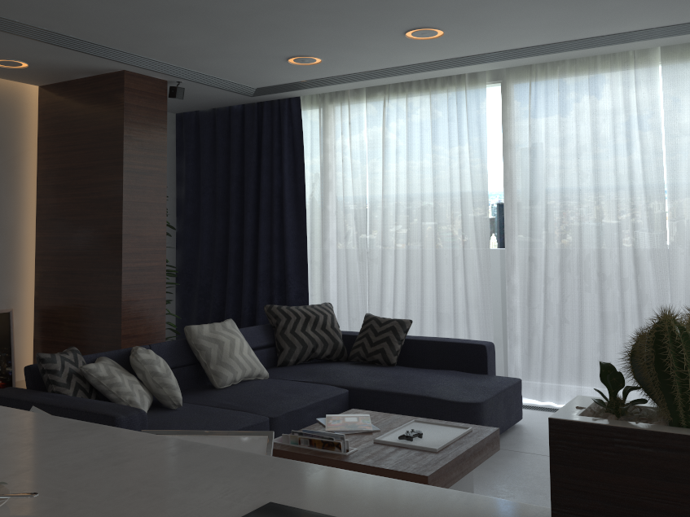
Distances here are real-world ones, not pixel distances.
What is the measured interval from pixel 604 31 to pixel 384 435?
9.66 feet

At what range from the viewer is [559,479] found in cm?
108

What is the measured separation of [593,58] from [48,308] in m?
4.68

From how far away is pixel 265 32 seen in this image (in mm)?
4443

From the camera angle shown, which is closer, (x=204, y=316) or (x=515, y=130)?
(x=515, y=130)

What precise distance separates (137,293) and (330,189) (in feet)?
6.39

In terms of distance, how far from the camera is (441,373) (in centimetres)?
500

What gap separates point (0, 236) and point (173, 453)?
4.88 metres

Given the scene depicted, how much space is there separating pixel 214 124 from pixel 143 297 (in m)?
2.21

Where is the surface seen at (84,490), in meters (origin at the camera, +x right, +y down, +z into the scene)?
(-0.49, 0.44, 1.40)

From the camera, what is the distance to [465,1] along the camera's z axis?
3.90m

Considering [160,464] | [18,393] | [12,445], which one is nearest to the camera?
[160,464]

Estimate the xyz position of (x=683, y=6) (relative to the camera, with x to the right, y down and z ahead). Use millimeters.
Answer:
(1953, -1447, 4045)

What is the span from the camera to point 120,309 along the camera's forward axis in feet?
17.8

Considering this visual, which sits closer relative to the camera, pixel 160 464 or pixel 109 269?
pixel 160 464

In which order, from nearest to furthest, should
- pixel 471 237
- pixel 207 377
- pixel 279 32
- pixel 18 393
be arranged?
pixel 18 393 < pixel 279 32 < pixel 207 377 < pixel 471 237

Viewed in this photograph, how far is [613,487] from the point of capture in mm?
1044

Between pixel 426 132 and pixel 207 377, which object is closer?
pixel 207 377

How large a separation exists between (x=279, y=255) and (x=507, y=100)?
252cm

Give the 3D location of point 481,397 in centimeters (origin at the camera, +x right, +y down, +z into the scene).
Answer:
(81, 82, 437)

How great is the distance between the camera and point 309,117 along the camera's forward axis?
660 cm

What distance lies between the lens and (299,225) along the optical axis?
6585mm

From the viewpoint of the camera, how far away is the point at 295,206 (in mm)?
6612
